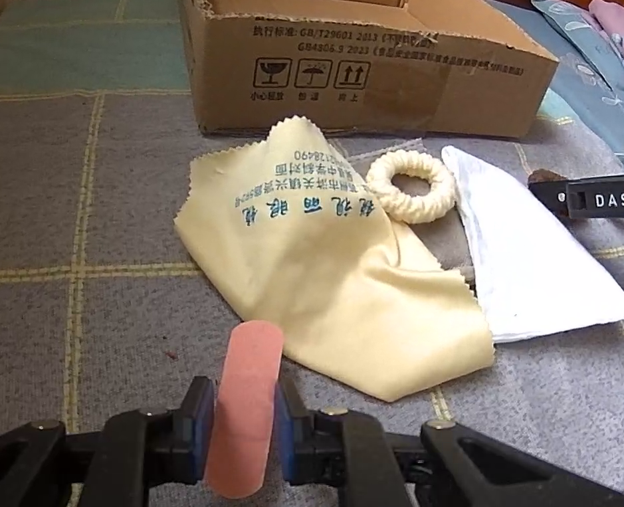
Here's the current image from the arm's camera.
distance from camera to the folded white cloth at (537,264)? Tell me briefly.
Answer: It's about 235 millimeters away.
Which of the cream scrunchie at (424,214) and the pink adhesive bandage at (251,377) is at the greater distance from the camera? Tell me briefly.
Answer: The cream scrunchie.
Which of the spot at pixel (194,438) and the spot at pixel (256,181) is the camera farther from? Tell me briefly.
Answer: The more distant is the spot at pixel (256,181).
